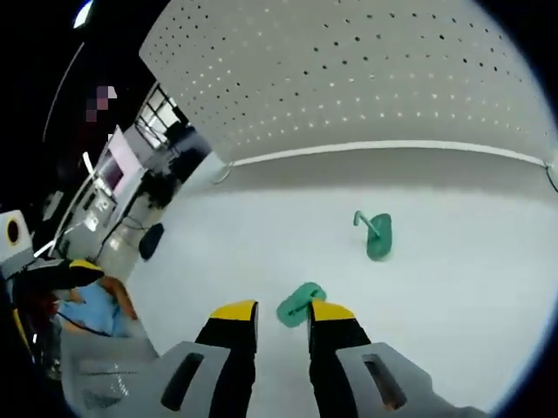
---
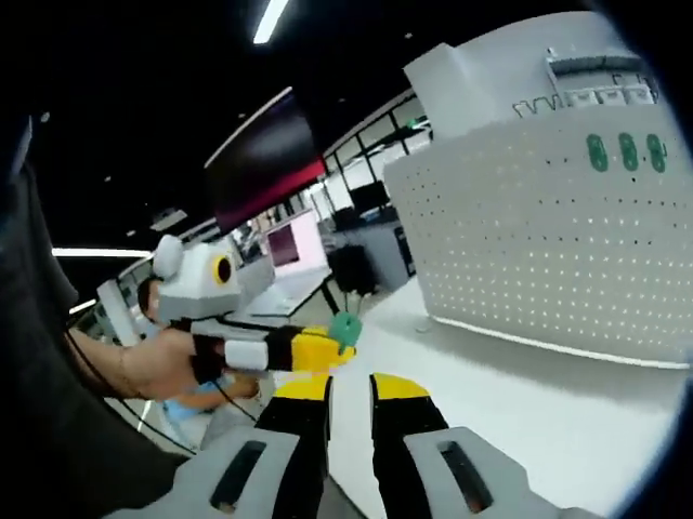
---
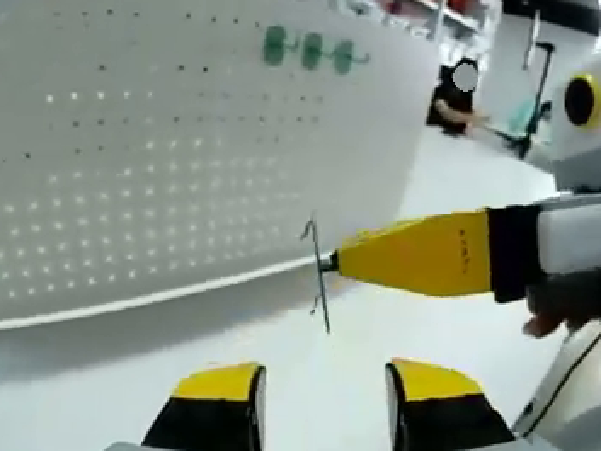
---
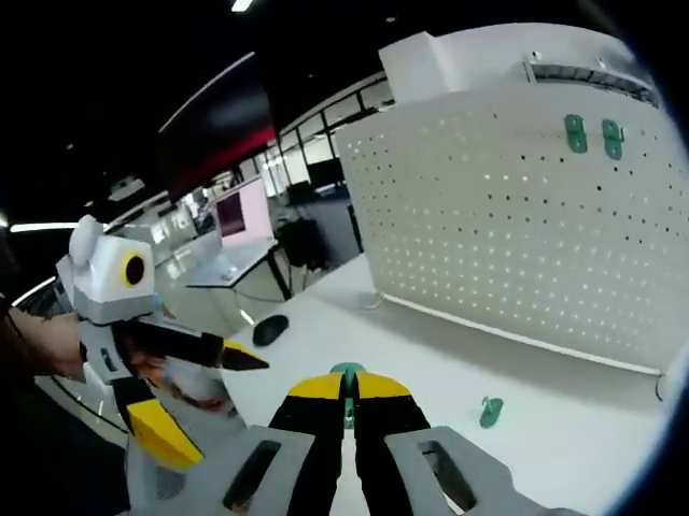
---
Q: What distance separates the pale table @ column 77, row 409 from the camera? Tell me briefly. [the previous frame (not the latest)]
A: Looks like 27.1 cm.
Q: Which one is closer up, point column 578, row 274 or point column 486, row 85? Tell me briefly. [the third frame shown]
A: Looks like point column 578, row 274.
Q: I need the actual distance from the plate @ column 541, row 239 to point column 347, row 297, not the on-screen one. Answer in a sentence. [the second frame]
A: My estimate is 283.2 cm.
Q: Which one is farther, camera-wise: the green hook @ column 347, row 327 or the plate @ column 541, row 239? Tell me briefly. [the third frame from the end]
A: Looks like the plate.
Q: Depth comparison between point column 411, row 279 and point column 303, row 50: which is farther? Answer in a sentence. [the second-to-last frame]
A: That would be point column 303, row 50.
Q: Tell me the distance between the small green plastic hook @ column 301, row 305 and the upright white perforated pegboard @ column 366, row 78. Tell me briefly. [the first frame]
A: Close to 24.7 cm.
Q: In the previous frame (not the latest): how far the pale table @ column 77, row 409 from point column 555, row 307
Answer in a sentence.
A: The distance is about 38.3 cm.
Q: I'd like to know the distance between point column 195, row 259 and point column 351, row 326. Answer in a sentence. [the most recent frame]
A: I get 427.4 cm.
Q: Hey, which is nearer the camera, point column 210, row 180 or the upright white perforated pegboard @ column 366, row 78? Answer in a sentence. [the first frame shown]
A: Pretty sure it's the upright white perforated pegboard @ column 366, row 78.
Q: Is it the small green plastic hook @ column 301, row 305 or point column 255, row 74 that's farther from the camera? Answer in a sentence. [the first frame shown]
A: That would be point column 255, row 74.
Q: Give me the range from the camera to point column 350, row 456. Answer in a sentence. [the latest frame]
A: The camera is 21.4 cm from point column 350, row 456.
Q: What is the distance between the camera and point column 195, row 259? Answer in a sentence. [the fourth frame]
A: It's 359.9 cm away.
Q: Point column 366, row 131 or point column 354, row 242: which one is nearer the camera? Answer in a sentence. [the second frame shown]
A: Point column 354, row 242 is closer.
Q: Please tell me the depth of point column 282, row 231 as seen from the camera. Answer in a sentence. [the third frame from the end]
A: It's 93.7 cm away.
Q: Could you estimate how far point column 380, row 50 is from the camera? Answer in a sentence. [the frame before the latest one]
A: It's roughly 44.9 cm from the lens.
